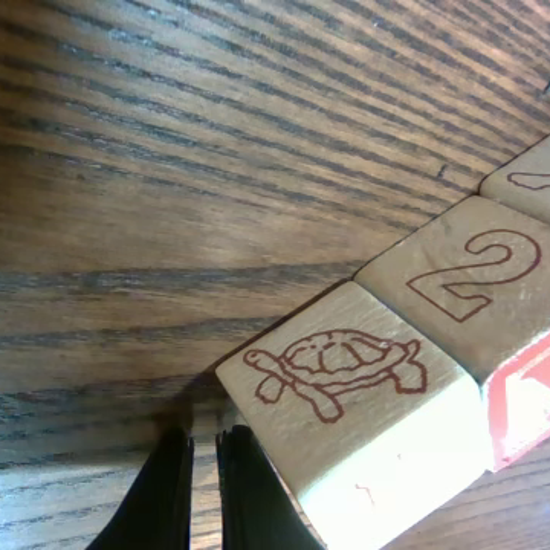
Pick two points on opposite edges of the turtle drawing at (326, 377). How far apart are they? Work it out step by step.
True span: about 2.7 cm
Edge pixels: (255, 395), (418, 354)
Span in pixels = sqrt((418 - 255)^2 + (395 - 354)^2) = 168 px
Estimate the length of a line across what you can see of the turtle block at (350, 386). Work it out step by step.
True span: about 4.0 cm
Edge pixels: (301, 312), (432, 511)
Span in pixels = sqrt((432 - 301)^2 + (511 - 312)^2) = 238 px
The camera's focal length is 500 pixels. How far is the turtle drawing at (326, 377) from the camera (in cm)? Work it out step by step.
Distance from the camera = focal length * true span / span in pixels = 500 * 2.7 / 168 = 8.0 cm
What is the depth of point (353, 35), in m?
0.070
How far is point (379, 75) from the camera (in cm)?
7.4
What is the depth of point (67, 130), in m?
0.062
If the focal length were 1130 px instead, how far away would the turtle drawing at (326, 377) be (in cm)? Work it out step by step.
Distance from the camera = focal length * true span / span in pixels = 1130 * 2.7 / 168 = 18.2 cm
